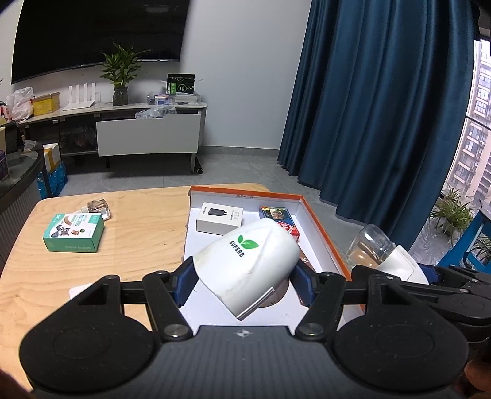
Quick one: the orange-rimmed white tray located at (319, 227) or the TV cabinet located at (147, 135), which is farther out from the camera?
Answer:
TV cabinet
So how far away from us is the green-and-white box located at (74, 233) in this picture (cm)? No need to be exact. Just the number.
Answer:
29
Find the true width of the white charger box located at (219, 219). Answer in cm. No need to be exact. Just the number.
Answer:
8
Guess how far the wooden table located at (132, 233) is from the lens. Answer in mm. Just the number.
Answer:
361
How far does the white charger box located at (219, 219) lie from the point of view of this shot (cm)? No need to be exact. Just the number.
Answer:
39
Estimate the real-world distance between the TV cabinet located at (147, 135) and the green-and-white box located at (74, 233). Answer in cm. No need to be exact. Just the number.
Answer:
102
